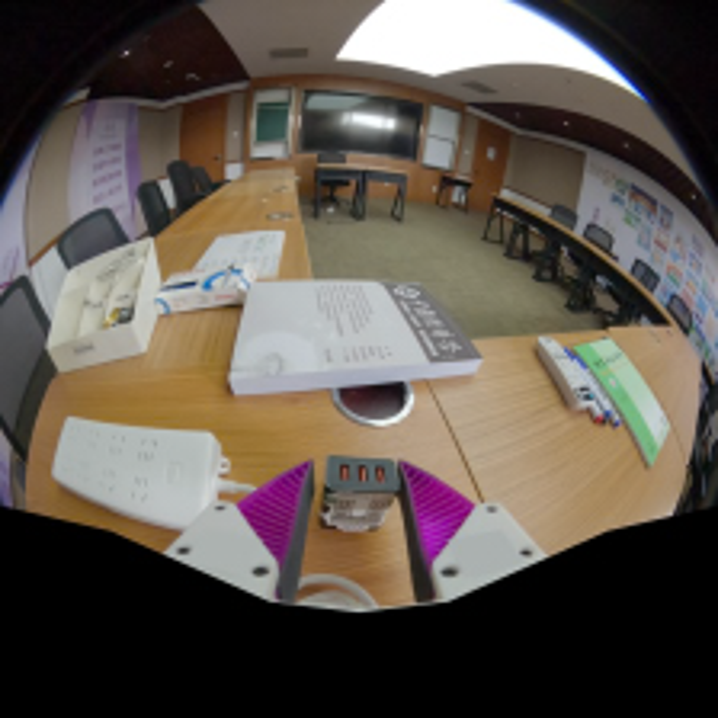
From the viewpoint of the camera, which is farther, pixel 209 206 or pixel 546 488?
pixel 209 206

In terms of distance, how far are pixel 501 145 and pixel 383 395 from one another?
7.169 meters

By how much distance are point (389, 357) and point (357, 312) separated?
0.091 m

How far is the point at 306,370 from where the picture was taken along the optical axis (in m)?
0.275

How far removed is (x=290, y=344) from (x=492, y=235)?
4.652 meters

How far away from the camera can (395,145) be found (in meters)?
4.136

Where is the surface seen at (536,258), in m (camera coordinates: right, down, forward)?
(2.684, -1.511, 3.423)

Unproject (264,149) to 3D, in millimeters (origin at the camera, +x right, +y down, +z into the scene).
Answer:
(-1669, -3666, 3670)

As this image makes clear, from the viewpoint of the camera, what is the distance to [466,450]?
0.250 meters

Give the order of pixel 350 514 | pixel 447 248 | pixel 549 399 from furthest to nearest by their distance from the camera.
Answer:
pixel 447 248 → pixel 549 399 → pixel 350 514

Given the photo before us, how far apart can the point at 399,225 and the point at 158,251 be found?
3345mm

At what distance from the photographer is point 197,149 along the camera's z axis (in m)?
3.234

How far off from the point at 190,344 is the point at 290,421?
187 millimetres

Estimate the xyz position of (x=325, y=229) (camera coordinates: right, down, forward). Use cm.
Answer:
(-39.3, -148.3, 298.6)

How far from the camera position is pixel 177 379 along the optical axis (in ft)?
0.911

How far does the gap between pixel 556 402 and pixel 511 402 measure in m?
0.081

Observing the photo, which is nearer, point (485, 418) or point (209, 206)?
point (485, 418)

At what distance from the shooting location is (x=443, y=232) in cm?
345.7

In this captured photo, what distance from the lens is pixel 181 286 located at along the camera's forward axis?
0.371m

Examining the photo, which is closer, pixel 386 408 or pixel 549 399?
pixel 386 408

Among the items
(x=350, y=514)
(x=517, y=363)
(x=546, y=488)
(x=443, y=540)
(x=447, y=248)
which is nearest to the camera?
(x=443, y=540)

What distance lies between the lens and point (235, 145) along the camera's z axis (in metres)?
3.482

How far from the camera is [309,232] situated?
2881 mm
